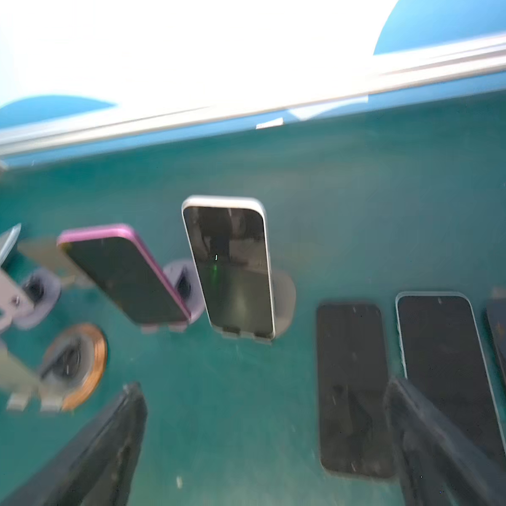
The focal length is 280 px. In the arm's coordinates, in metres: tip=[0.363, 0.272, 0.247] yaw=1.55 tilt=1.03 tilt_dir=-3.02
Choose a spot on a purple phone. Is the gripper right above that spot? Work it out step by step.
Purple phone: at (106, 250)
Going straight down, the gripper lands at: (310, 407)
Error right in the image: about -0.149 m
Error up in the image: about 0.108 m
Image right, in the arm's axes = (cos(yaw), sin(yaw)) = (cos(1.55), sin(1.55)) = (0.021, 1.000)
Image up, in the arm's axes = (-sin(yaw), cos(yaw)) = (-1.000, 0.021)
Move = error right * image right + error up * image up = -0.149 * (0.021, 1.000) + 0.108 * (-1.000, 0.021) = (-0.111, -0.147) m
Target = tip + move = (0.363, 0.272) + (-0.111, -0.147) = (0.252, 0.125) m
Length of the move = sqrt((-0.111)^2 + (-0.147)^2) = 0.184 m
Lined up (within 0.02 m)? 0.184 >= 0.02, so no
